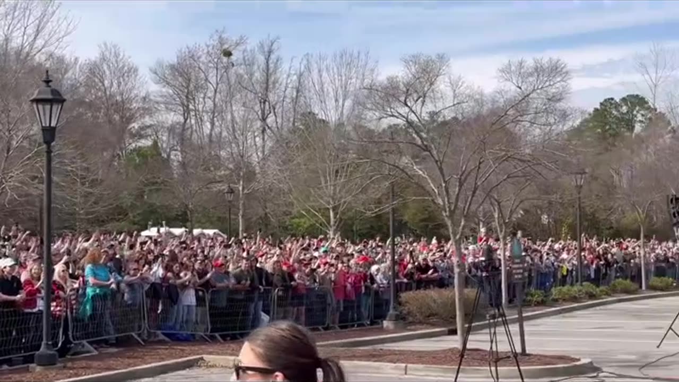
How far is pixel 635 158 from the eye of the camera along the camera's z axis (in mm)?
62656

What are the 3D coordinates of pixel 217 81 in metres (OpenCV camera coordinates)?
(-6.75, -6.08, 53.25)

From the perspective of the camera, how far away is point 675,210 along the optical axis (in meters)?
22.1

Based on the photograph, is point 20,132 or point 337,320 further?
point 20,132

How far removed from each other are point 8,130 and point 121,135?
23.9 m

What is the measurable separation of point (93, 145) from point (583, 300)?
81.1 feet

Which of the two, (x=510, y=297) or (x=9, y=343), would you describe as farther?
(x=510, y=297)

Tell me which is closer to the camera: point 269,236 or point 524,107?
point 524,107

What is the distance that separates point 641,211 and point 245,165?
19.8m

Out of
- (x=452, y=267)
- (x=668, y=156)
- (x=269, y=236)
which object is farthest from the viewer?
(x=668, y=156)

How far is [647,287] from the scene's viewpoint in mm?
40781

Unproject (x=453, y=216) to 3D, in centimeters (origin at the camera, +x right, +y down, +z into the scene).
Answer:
(191, 43, 1609)

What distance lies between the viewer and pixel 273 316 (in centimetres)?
1995

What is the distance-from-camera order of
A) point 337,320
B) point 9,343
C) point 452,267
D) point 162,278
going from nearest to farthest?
point 9,343 < point 162,278 < point 337,320 < point 452,267

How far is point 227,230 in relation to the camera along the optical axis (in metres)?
51.2

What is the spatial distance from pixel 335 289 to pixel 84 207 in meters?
20.9

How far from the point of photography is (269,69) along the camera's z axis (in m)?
54.2

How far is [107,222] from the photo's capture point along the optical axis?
46.3 metres

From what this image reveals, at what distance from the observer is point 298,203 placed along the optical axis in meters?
47.5

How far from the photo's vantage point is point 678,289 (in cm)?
4141

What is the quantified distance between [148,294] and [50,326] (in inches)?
148

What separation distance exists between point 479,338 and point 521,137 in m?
5.56

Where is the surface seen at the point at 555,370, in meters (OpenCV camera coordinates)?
(3.20, 2.65, 14.20)
